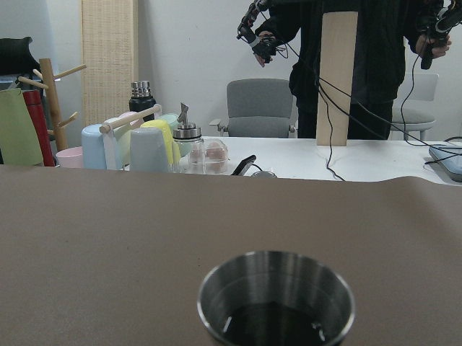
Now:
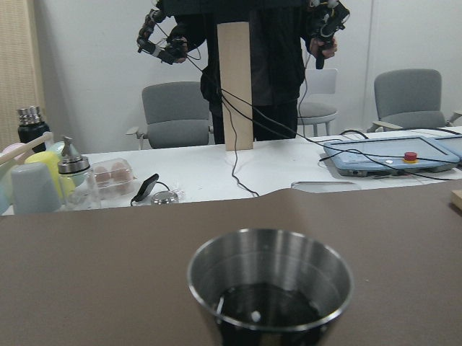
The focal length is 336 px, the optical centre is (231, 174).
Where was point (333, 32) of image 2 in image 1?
[451, 28]
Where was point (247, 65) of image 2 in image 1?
[351, 56]
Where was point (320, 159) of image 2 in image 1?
[426, 162]
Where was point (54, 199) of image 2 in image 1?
[164, 163]
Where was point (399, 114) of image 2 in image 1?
out of view
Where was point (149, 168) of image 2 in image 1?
[242, 152]
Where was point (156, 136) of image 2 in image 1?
[236, 130]
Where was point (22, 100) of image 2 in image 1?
[120, 85]
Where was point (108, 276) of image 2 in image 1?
[232, 232]
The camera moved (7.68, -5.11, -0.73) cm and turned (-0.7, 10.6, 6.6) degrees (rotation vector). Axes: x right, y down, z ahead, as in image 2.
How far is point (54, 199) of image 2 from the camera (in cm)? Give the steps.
In image 1: (164, 163)
Lens distortion: small
Without the rotation = (164, 163) rotated by (0.7, -10.6, -6.6) degrees = (95, 170)
Parallax in x = 95 − 54 = 41 px
Pixels from centre = 95 − 231 = -136 px
Depth = (focal length × move right − pixels from centre × move ahead) ÷ parallax = (336 × 7.68 − (-136) × (-0.73)) ÷ 41 = (2580.48 − 99.28) ÷ 41 = 2481.2 ÷ 41 = 60.5 cm
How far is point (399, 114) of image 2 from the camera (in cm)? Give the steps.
In image 1: out of view, so can't triangulate
Estimated depth ≈ 194.7 cm
